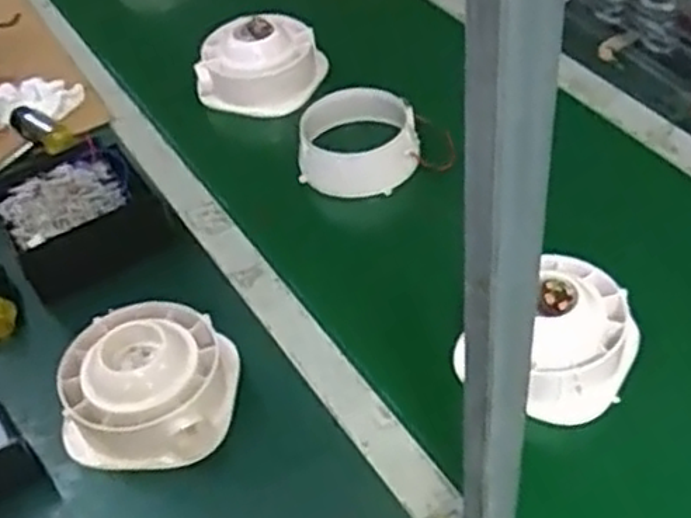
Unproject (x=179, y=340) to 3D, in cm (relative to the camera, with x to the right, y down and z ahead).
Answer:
(-13.5, 6.7, 74.3)

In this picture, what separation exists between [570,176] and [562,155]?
30 mm

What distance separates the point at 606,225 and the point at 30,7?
807 millimetres

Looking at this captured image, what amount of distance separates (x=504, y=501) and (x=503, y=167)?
10.85 inches

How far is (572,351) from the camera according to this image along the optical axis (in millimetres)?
692

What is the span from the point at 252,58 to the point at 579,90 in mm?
365

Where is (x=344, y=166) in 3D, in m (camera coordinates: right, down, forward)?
(0.000, -0.094, 0.916)

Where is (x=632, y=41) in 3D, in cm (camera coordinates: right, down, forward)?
(33.2, -25.1, 102.2)

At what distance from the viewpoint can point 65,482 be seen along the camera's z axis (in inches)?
28.82

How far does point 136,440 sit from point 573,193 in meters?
0.708

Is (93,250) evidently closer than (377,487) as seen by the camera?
No

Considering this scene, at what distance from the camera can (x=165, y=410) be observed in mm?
698

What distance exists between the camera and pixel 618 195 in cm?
115.1

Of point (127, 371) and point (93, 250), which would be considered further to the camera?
point (93, 250)

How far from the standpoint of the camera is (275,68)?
1013 millimetres

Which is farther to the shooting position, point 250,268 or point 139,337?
point 250,268

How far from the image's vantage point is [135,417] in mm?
696

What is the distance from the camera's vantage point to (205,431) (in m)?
0.718

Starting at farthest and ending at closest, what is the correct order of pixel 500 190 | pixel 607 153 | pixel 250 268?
pixel 607 153
pixel 250 268
pixel 500 190

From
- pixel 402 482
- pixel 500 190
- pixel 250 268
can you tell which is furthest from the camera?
pixel 250 268

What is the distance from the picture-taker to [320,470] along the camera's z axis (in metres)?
0.706

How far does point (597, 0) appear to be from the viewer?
1.044m

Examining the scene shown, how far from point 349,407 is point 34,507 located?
0.857 feet
